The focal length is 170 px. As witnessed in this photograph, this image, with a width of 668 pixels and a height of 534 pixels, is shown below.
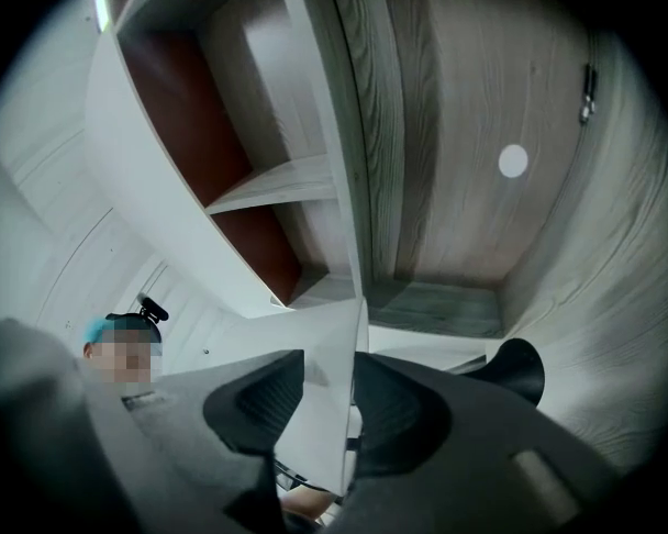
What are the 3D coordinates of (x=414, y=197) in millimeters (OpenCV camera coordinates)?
(128, -111, 239)

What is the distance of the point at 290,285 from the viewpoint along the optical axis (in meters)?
0.442

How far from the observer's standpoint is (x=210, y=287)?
1127 mm

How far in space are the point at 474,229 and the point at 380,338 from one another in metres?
0.779

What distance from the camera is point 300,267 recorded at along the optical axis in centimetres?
48.3

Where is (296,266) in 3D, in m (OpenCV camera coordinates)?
(-0.107, -0.002, 0.462)

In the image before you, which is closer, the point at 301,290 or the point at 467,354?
the point at 301,290

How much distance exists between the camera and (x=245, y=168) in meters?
0.255

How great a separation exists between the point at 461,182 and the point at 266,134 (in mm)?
311

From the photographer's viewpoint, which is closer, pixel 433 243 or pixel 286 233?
pixel 433 243

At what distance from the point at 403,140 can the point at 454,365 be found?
56.11 inches

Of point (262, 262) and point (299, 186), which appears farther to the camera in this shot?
point (262, 262)

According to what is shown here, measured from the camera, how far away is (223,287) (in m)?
0.988

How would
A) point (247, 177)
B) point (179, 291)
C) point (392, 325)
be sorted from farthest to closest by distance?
point (179, 291)
point (392, 325)
point (247, 177)

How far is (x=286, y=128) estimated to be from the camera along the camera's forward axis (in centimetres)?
20.3

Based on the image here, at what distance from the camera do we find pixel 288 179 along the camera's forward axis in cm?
17.5

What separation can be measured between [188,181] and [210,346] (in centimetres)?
221.0

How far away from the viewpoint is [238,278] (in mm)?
763

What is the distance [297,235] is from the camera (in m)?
0.390

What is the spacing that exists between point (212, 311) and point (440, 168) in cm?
226.7

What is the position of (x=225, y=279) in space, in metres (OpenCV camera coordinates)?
(-0.618, 0.072, 0.847)

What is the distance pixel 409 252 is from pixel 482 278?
204mm

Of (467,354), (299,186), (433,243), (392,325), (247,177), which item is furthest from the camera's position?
(467,354)
